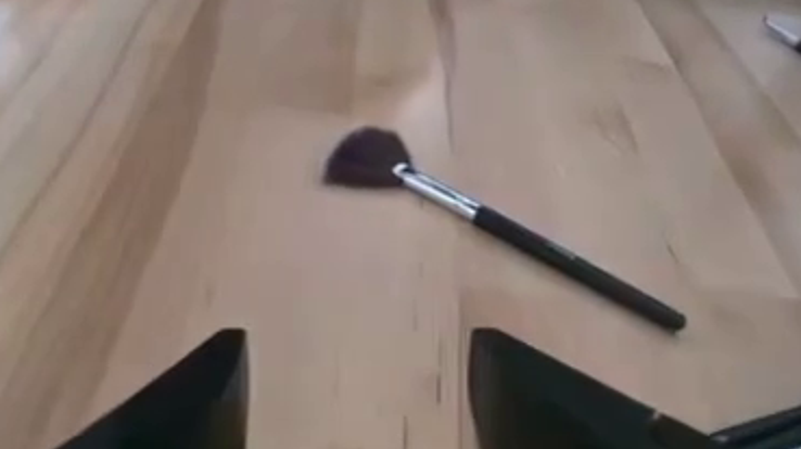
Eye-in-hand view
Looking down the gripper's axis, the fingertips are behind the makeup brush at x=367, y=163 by 8 inches.
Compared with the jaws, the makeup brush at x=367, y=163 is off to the right.
